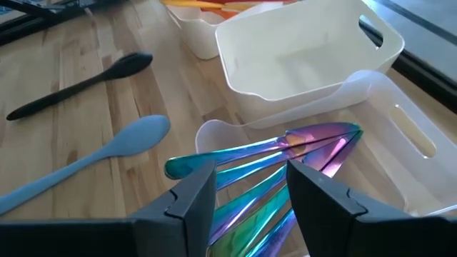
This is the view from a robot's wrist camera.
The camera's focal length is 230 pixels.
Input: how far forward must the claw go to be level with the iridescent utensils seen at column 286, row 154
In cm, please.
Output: 11
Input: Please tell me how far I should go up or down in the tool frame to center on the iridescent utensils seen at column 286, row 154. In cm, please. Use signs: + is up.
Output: -5
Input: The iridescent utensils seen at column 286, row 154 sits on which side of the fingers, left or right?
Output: right
